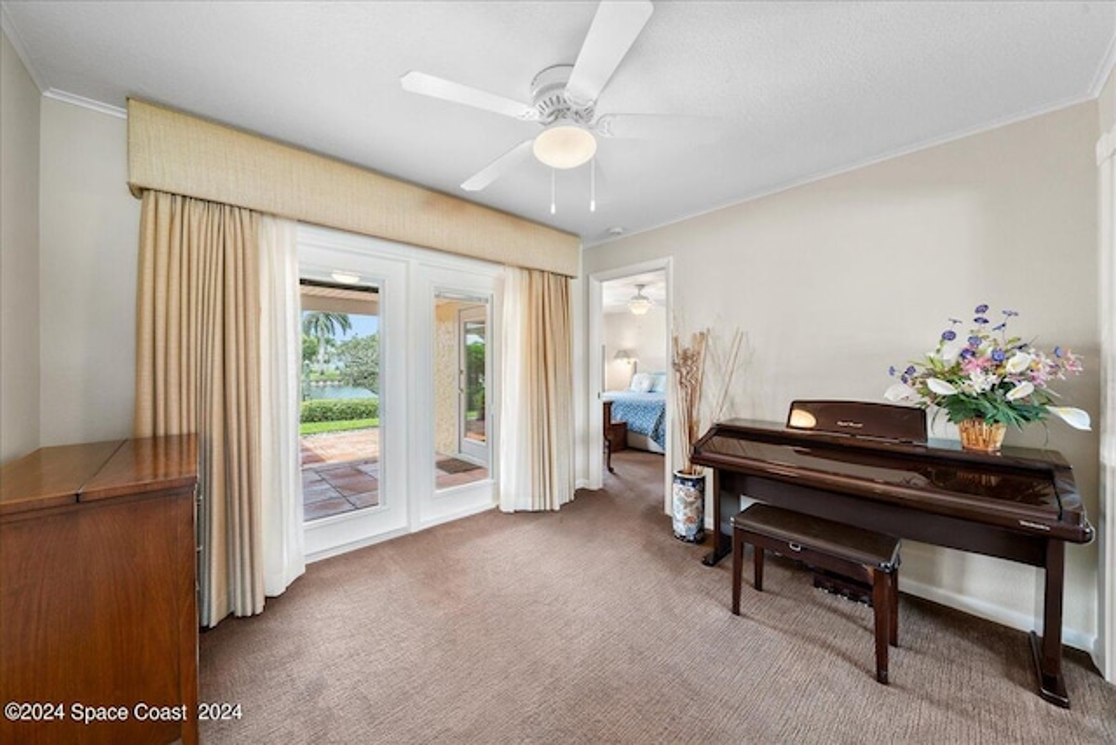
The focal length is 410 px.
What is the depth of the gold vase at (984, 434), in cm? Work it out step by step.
Endpoints: (957, 426), (1005, 434)
Real size ≈ 22.4 cm
Size in the image = √((1005 - 957)² + (434 - 426)²) = 49 px
Distance = focal length × real size / size in the image = 410 × 22.4 / 49 = 187.4 cm
